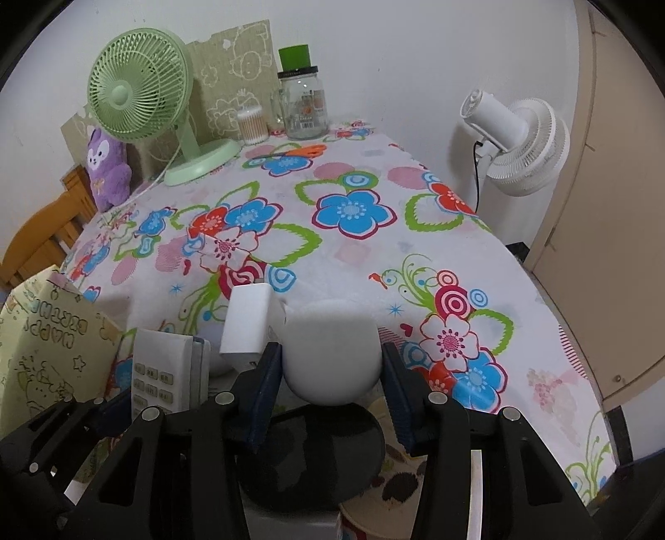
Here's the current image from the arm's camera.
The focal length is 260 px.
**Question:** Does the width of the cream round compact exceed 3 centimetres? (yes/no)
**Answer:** yes

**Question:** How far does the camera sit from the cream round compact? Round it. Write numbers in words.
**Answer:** eleven centimetres

